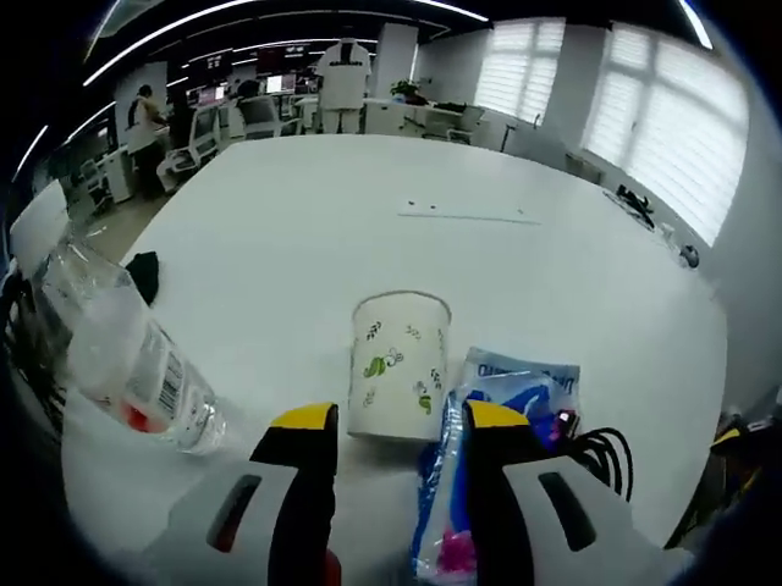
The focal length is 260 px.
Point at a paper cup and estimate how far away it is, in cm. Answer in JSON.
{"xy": [400, 326], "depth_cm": 14.1}
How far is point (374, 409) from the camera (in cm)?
12.0
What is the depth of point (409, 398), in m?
0.12
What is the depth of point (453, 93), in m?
3.62
